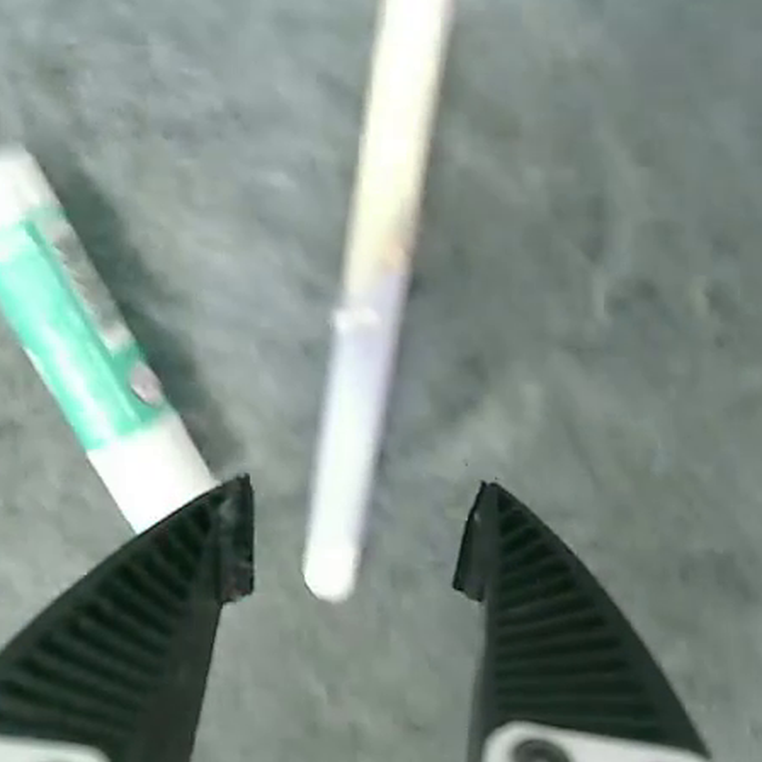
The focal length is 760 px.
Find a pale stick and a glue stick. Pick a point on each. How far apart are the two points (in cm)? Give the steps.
Pale stick: at (373, 266), depth ≈ 16.0 cm
Glue stick: at (75, 341), depth ≈ 15.0 cm
Offset in the image plane ≈ 6.1 cm
Depth offset = 16.0 − 15.0 = 1.0 cm
Straight-line distance = √(offset in the image plane² + depth offset²) = √(6.1² + 1.0²) = 6.2 cm
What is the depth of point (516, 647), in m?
0.092
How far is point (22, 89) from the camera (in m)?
0.152
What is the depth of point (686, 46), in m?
0.150
